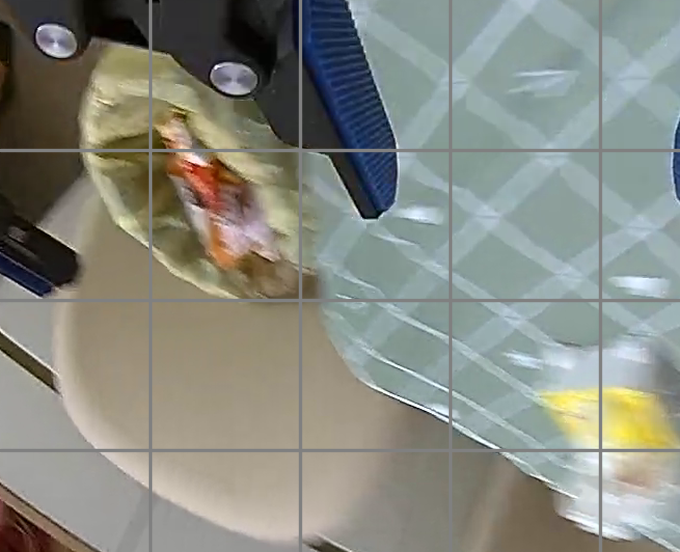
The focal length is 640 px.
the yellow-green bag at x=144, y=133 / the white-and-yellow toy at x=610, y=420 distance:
42.8 cm
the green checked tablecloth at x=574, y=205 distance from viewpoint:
24.9 cm
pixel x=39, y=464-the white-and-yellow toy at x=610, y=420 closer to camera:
the white-and-yellow toy at x=610, y=420
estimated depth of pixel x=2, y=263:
30.8 cm
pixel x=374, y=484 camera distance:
46.6 cm
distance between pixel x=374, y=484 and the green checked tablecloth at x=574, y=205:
29.5 cm
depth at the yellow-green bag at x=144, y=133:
52.0 cm
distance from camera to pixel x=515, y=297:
30.8 cm
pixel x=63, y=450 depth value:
91.7 cm
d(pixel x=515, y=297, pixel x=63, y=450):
84.8 cm
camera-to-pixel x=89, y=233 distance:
60.0 cm
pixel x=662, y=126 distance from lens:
20.2 cm
